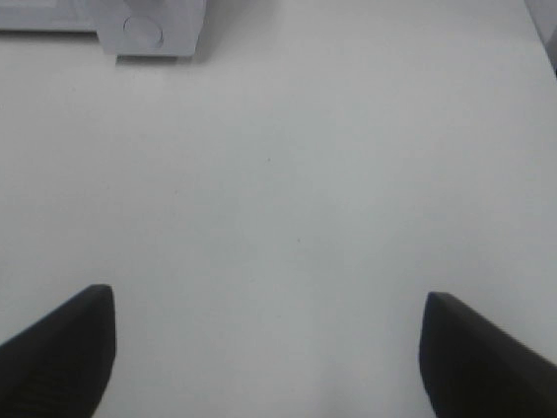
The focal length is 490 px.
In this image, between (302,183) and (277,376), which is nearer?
(277,376)

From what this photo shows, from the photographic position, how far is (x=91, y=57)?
0.513m

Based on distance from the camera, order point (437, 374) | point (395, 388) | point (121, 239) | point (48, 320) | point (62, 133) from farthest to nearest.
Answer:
point (62, 133) → point (121, 239) → point (395, 388) → point (437, 374) → point (48, 320)

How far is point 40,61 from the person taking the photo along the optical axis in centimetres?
50.9

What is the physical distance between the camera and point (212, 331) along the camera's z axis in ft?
1.172

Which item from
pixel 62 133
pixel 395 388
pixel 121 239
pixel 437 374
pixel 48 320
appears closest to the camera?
pixel 48 320

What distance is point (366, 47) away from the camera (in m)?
0.520

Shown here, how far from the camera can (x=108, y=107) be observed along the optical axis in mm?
475

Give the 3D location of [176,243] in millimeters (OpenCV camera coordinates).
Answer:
(-81, 27, 396)

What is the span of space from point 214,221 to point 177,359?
11.3cm

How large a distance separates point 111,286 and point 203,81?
0.745 ft

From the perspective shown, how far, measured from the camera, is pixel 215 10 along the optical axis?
55.4 centimetres

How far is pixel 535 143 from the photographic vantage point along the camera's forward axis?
45.1cm

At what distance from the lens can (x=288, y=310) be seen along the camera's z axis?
36.6 centimetres

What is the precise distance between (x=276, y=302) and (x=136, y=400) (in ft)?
0.378

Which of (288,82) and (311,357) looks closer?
(311,357)

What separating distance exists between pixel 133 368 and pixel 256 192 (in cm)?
16.7

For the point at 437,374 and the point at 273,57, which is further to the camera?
the point at 273,57

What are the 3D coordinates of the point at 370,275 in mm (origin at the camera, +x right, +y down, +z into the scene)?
(70, 51, 380)

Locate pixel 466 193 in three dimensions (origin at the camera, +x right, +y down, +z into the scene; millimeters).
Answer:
(160, -13, 422)

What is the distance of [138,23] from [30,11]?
100mm

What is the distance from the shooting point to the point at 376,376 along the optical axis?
341mm

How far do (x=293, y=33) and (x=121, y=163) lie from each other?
237mm
